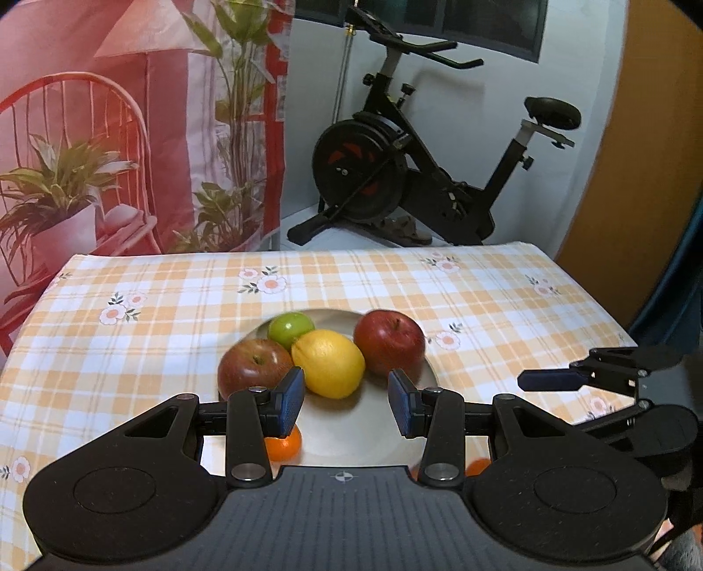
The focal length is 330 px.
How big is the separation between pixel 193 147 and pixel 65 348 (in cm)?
53.0

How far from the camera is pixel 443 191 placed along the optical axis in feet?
3.27

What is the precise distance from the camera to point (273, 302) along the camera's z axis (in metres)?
0.39

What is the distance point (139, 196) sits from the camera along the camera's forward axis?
0.54m

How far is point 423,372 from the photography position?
300 mm

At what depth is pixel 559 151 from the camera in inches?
40.79

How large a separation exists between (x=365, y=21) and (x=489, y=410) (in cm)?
130.5

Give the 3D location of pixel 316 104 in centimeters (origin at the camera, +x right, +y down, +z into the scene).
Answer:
(-13.3, -90.5, 134.5)

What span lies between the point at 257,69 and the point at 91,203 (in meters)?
0.54

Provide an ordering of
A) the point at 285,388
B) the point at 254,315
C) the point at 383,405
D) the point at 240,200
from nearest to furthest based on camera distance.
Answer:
1. the point at 285,388
2. the point at 383,405
3. the point at 254,315
4. the point at 240,200

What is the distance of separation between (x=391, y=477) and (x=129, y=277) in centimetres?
45.8

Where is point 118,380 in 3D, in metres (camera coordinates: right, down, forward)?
(-0.227, 0.083, 0.266)

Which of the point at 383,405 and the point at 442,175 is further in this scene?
the point at 442,175

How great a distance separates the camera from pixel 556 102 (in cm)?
70.3

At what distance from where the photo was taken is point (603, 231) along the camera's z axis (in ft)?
2.10

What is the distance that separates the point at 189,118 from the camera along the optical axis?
57.4 cm

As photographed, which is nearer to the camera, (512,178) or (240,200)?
(240,200)

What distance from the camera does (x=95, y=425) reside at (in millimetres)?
222

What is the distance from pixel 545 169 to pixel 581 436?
143.0 cm

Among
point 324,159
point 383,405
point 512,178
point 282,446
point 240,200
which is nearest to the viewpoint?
point 282,446

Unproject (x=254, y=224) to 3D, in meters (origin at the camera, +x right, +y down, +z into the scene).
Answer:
(-0.272, -0.221, 0.953)

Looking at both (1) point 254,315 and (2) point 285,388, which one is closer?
(2) point 285,388

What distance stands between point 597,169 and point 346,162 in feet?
3.29
